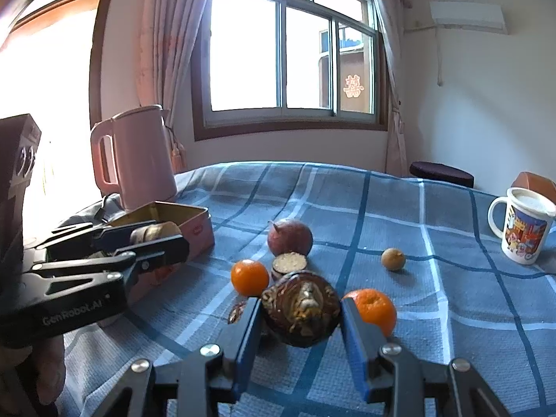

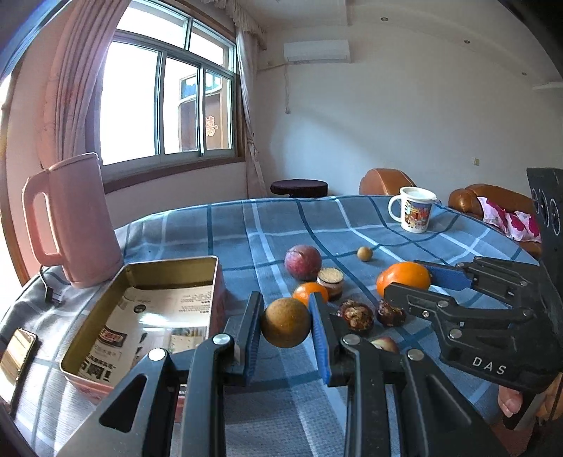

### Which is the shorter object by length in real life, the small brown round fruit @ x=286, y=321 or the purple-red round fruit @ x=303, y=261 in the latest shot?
the small brown round fruit

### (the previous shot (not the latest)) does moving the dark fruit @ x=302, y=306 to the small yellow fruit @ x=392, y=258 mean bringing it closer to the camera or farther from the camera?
farther

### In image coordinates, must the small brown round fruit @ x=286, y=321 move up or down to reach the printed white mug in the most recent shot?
up

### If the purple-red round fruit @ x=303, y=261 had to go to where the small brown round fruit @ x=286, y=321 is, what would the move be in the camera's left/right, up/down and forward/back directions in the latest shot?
left 0.025 m, down 0.012 m and back 0.186 m

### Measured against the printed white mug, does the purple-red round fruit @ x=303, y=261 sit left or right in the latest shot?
left

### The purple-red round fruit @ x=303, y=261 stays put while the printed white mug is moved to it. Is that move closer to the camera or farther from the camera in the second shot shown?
closer

